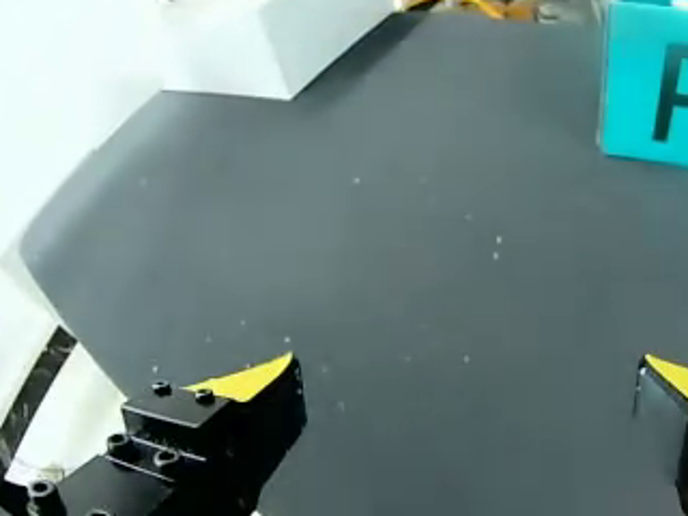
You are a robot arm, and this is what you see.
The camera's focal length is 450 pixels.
camera proximity point <177, 306> vs point <136, 228>: point <177, 306>
point <542, 280> depth value (millimetres): 313
point <450, 405> distance from viewpoint (millimetres): 284
point <540, 416> z-depth (millimetres): 257
measured depth of point <297, 413> (millimetres): 118
point <289, 263> observed depth (millimetres): 411
point <542, 280> distance from point <540, 416> (millimetres): 106
